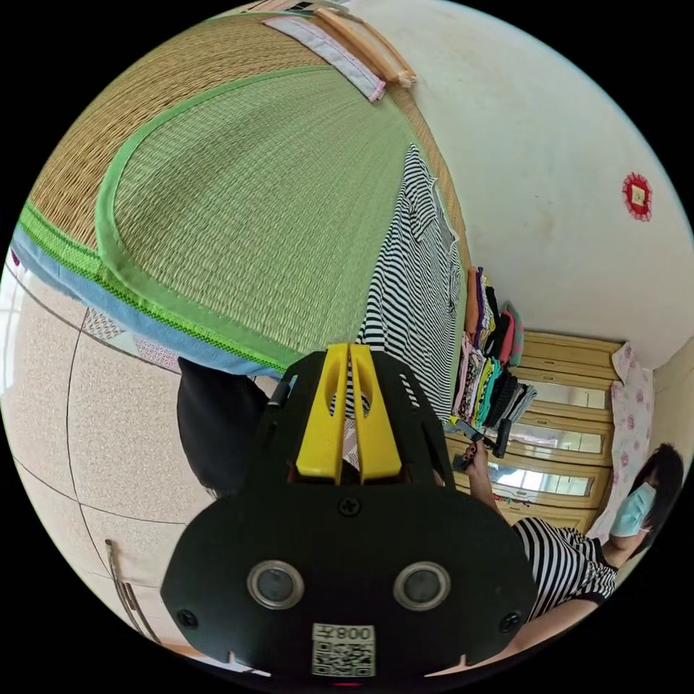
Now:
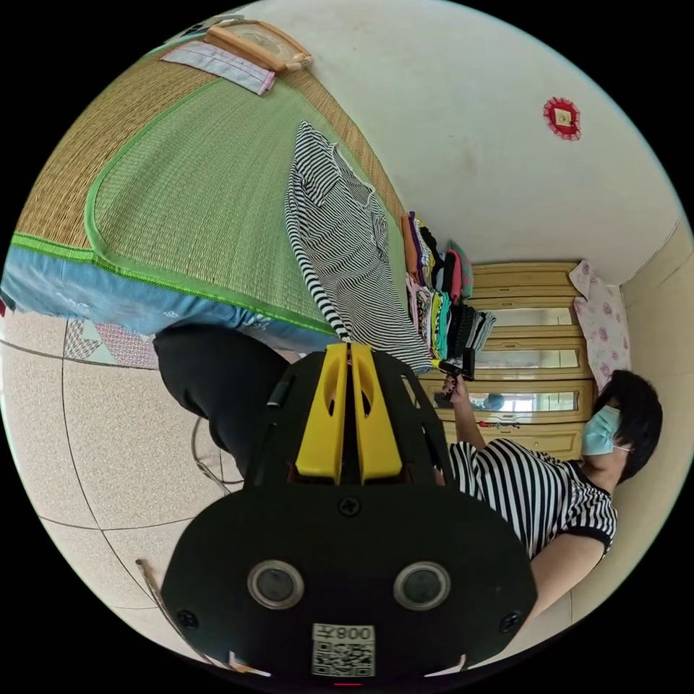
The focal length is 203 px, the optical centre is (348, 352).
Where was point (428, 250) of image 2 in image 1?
[490, 312]
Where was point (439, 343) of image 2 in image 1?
[481, 413]
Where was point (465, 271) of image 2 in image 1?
[517, 337]
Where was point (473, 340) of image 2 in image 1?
[510, 411]
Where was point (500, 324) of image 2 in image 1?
[537, 398]
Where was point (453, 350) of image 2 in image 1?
[488, 419]
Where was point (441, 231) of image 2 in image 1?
[502, 292]
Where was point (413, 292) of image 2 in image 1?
[466, 354]
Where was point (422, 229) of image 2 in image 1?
[488, 288]
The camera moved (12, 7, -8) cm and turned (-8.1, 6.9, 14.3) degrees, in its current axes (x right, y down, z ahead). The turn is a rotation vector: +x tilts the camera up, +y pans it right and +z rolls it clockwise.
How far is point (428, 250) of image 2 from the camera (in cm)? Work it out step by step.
Same point in image 1: (490, 312)
Lens distortion: too large to triangulate
Depth ≈ 115.8 cm
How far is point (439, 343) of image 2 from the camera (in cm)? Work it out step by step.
Same point in image 1: (481, 413)
Lens distortion: too large to triangulate
Depth ≈ 117.1 cm
